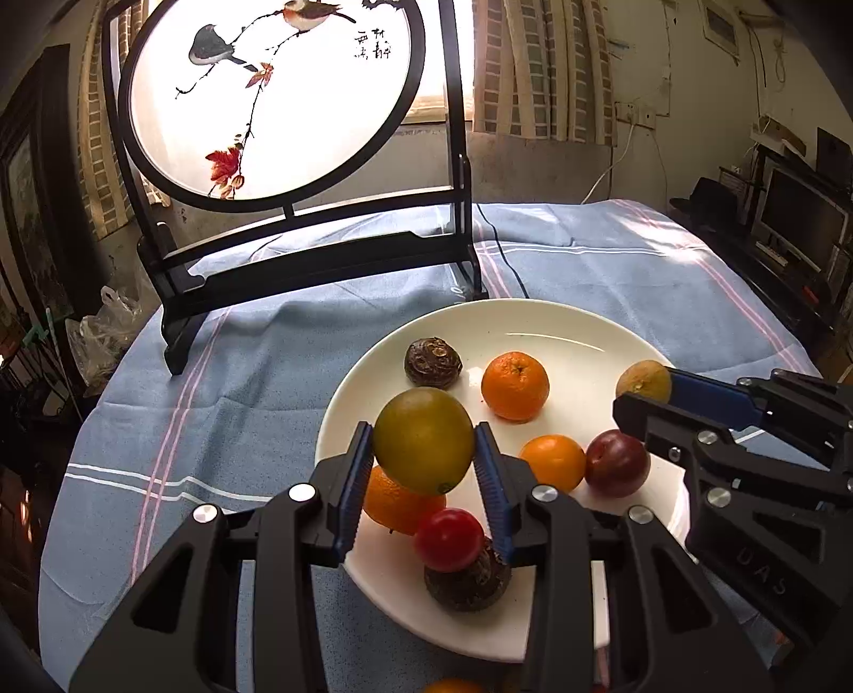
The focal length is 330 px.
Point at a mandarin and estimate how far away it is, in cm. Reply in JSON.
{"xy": [515, 385], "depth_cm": 19.3}
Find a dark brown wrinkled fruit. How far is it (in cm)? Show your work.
Pixel: (432, 363)
Opposite edges: (405, 358), (462, 366)
Apparent span = sqrt((462 - 405)^2 + (366 - 358)^2) = 58 px
True span: about 4.2 cm
Distance from the camera = focal length * true span / apparent span = 330 * 4.2 / 58 = 23.9 cm
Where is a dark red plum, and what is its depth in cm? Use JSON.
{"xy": [617, 464], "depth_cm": 14.4}
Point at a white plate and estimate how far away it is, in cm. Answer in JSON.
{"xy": [560, 325], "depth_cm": 25.5}
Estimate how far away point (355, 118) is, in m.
0.238
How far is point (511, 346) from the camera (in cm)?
25.9
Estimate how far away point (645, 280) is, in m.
0.337
